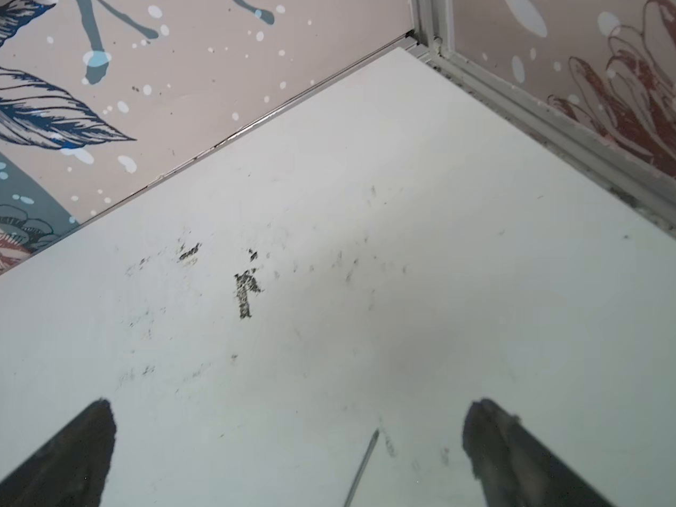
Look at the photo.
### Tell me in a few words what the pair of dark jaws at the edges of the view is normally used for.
Gripping and picking up objects

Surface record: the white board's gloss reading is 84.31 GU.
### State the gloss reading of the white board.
The white board's gloss reading is 84.31 GU.

### What's the left-right separation from the fingertips to the shaft at pixel (358, 474)?
1.6 inches right.

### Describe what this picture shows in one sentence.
A thin grey rod lies on a scuffed white surface between two dark gripper fingers, with pink floral-patterned panels meeting at a corner behind it.

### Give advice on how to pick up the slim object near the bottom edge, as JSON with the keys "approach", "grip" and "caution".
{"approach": "from above, with the jaws on either side of its length", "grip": "close gently across the thin body", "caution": "avoid scraping the surface beneath it"}

